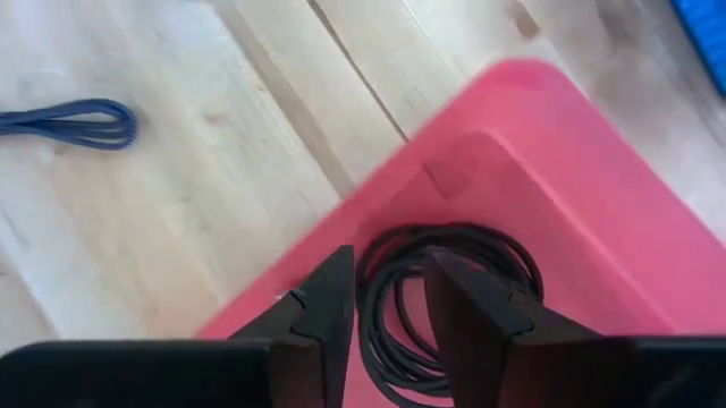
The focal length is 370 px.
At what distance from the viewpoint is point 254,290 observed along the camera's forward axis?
0.651ft

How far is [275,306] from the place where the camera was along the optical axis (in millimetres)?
69

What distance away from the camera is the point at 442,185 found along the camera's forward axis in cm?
19.0

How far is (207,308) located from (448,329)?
158mm

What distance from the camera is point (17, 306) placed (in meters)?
0.21

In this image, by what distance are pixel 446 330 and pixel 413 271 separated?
92 mm

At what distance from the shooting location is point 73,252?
0.21m

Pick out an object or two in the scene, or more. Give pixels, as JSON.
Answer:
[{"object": "black coiled cable", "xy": [378, 322]}]

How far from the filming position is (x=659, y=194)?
180 mm

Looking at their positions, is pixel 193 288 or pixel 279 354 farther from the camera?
pixel 193 288

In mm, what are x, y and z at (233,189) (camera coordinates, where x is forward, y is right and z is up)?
(199, -68, 6)

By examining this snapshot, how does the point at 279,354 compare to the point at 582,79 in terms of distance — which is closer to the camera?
the point at 279,354

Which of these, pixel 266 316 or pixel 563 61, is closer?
pixel 266 316

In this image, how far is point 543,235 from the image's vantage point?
0.18 metres

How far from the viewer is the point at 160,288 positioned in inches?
7.99

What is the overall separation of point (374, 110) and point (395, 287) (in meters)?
0.09

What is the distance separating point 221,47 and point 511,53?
15.2 cm

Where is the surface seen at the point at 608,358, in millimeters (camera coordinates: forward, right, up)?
(40, 27, -17)
